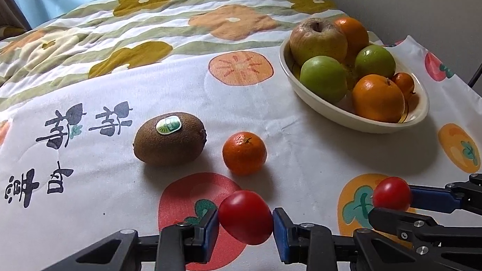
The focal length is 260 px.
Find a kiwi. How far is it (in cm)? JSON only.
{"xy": [170, 138], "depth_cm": 20.2}
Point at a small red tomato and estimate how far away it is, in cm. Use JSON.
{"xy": [246, 217], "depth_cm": 14.0}
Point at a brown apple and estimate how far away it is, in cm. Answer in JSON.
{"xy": [315, 36], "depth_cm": 26.6}
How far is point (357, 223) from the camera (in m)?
0.200
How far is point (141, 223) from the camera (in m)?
0.191
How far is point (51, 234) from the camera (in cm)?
17.4
